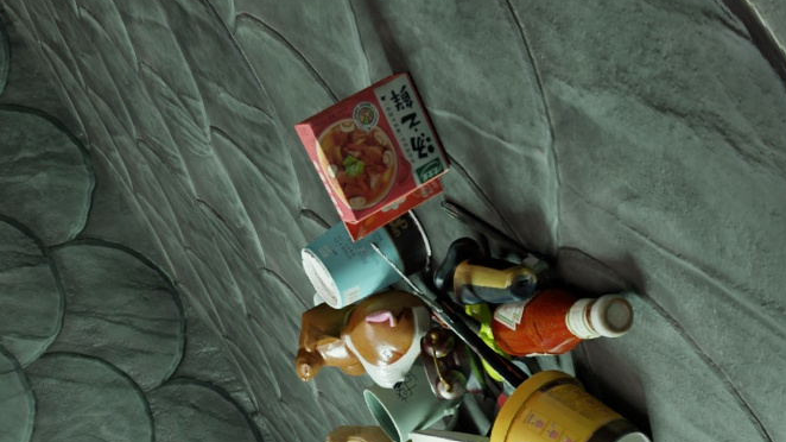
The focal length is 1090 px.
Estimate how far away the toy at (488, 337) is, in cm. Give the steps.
Edge pixels: (477, 303), (506, 387)
True size across the line of sight ≈ 9.6 cm
Apparent size = √((506 - 477)² + (387 - 303)²) = 89 px
Distance from the camera = focal length × true size / apparent size = 1090 × 9.6 / 89 = 117.6 cm
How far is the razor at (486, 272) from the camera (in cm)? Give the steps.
Edge pixels: (443, 259), (529, 298)
True size across the line of sight ≈ 9.0 cm
Apparent size = √((529 - 443)² + (298 - 259)²) = 94 px
Distance from the camera = focal length × true size / apparent size = 1090 × 9.0 / 94 = 104.4 cm
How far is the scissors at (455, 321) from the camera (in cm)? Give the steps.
Edge pixels: (378, 254), (520, 386)
True size across the line of sight ≈ 18.5 cm
Apparent size = √((520 - 378)² + (386 - 254)²) = 194 px
Distance from the camera = focal length × true size / apparent size = 1090 × 18.5 / 194 = 103.9 cm
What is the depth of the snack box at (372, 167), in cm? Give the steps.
Edge pixels: (348, 96), (407, 212)
True size across the line of sight ≈ 12.4 cm
Apparent size = √((407 - 348)² + (212 - 96)²) = 130 px
Distance from the camera = focal length × true size / apparent size = 1090 × 12.4 / 130 = 104.0 cm
